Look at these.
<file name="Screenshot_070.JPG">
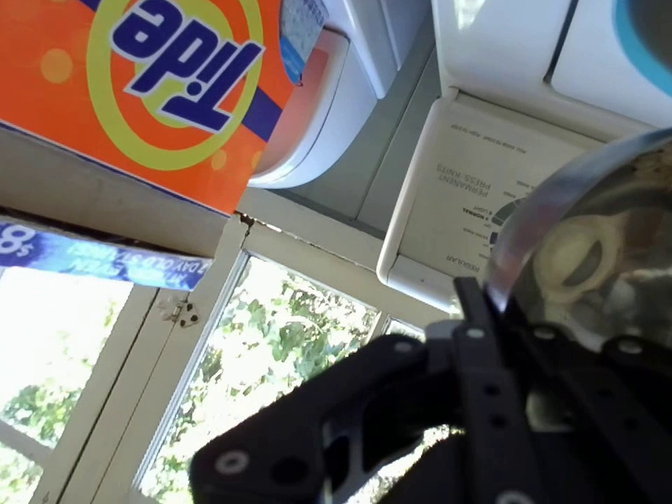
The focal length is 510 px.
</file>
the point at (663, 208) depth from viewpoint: 17cm
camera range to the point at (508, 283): 14cm
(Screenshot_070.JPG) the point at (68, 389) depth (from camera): 85cm
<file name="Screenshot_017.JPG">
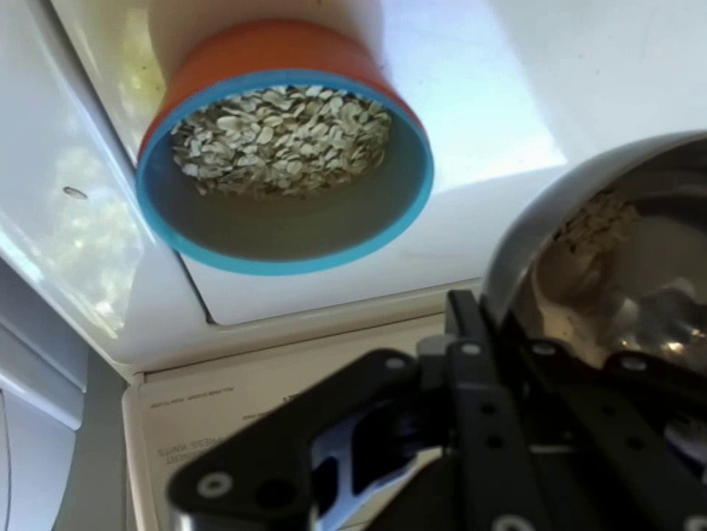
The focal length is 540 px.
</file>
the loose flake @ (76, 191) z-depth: 27cm
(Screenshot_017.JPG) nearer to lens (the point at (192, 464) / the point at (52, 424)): The point at (192, 464)
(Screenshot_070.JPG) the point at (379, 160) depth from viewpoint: 73cm
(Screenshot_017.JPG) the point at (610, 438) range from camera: 9cm
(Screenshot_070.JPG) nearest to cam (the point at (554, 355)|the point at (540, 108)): The point at (554, 355)
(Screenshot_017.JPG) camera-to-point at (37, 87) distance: 22cm
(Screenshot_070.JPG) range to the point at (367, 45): 44cm
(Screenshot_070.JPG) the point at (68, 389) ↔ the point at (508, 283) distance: 87cm
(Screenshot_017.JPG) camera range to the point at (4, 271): 43cm
